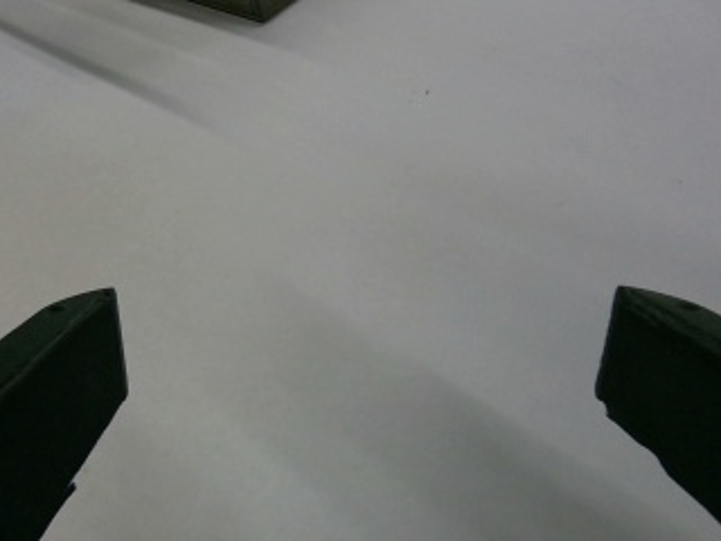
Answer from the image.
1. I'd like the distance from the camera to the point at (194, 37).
27.6 cm
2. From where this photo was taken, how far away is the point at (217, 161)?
21.1 cm
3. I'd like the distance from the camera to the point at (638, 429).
8.7 cm
